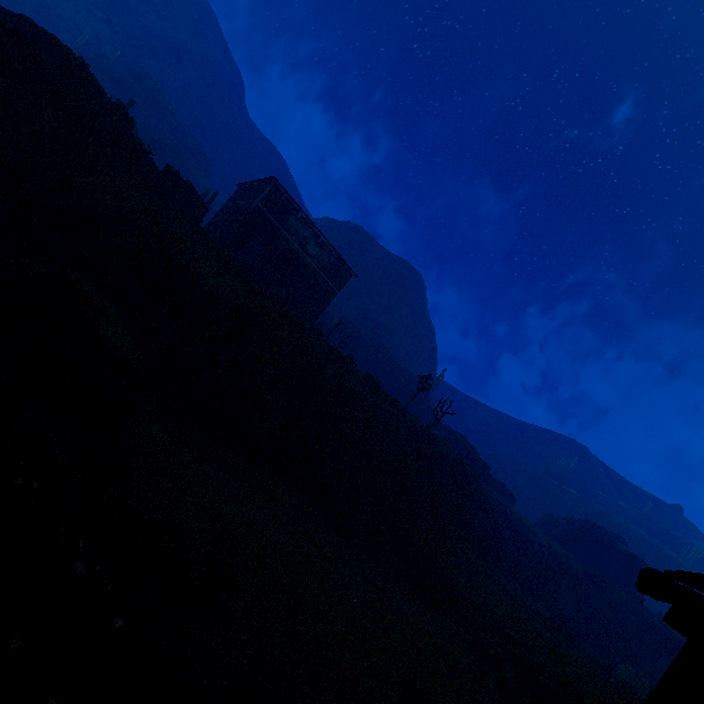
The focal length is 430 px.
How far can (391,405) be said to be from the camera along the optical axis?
83.6 feet

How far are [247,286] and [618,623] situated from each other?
3344 centimetres

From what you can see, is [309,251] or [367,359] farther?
[367,359]

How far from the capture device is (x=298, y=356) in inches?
717

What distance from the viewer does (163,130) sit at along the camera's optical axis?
58314 millimetres

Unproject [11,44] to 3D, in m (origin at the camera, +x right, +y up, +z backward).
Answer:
(-11.79, 10.58, -15.01)

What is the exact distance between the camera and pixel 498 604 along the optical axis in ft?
51.1

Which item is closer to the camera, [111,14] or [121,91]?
[121,91]

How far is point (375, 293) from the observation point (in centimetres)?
7060

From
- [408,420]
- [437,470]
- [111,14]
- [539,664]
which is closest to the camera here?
[539,664]

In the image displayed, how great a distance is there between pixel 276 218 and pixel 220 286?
17428 millimetres

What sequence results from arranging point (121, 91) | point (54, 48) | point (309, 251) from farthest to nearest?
1. point (121, 91)
2. point (309, 251)
3. point (54, 48)

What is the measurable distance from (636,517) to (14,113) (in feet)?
328

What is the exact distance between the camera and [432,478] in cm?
2298

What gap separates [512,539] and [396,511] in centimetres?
2036

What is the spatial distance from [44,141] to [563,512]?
73127 millimetres

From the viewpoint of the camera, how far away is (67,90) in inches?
634

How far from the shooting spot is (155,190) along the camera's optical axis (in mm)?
21532

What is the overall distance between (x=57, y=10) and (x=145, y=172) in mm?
81289

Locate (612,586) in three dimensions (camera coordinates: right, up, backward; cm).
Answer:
(1999, -1822, -3359)

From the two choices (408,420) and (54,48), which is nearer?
(54,48)

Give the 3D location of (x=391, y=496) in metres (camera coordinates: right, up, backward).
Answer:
(1.76, -6.60, -19.41)

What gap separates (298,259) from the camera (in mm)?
34480
